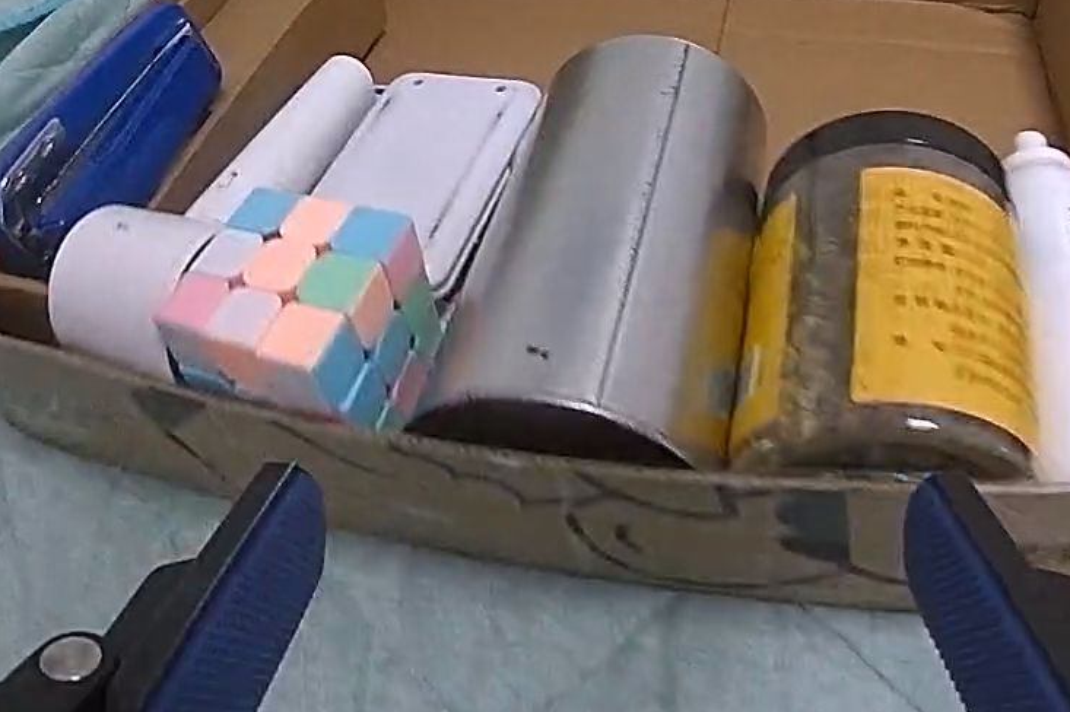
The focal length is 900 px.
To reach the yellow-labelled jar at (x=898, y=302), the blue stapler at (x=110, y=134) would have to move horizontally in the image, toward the right.
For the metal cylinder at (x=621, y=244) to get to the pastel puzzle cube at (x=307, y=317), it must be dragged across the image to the left.
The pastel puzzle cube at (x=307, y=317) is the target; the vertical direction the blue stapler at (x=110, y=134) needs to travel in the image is down.
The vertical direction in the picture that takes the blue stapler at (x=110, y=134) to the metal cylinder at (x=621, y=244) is down.
